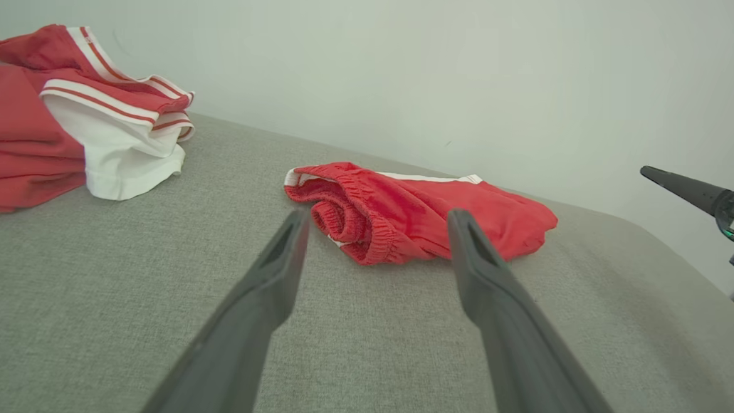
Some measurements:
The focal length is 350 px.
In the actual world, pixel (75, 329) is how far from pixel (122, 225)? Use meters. Roughly 0.079 meters in a straight line.
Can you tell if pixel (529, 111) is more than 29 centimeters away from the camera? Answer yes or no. yes
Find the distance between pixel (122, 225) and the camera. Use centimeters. Depth: 24.2 centimeters.
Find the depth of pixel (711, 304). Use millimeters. Around 445 millimeters.
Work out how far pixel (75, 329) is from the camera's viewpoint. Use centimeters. Depth: 18.4 centimeters.
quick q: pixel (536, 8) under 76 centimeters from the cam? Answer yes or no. yes
